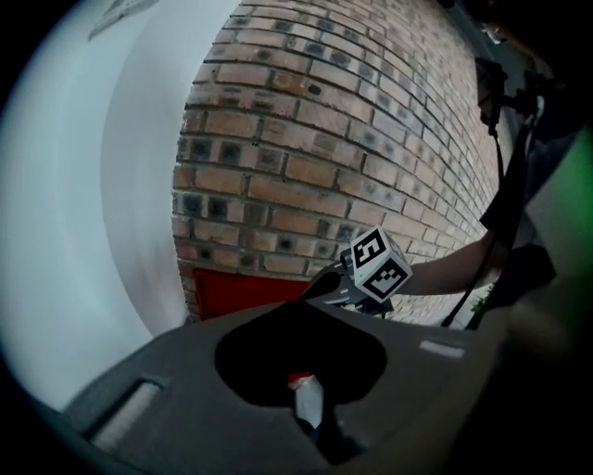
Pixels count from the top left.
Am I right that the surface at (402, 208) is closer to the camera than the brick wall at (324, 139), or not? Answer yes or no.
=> no
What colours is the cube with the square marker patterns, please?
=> Black and white
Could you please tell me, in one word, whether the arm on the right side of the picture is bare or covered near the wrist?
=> Bare
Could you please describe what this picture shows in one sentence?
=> A wide-angle view from a dark gripper shows a brick surface beside a plain pale one, a red object near the bricks, and a person's arm on the right by a device topped with a patterned cube.
